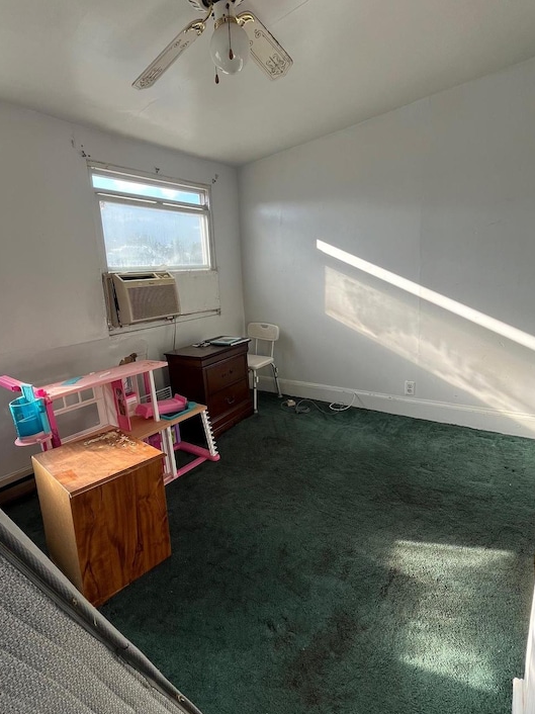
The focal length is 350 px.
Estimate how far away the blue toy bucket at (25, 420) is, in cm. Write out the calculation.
Edge pixels: (22, 396), (22, 438)
Actual span ≈ 23.0 cm
Span in pixels = 438 - 396 = 42 px
Depth = focal length * actual span / span in pixels = 350 * 23.0 / 42 = 191.7 cm
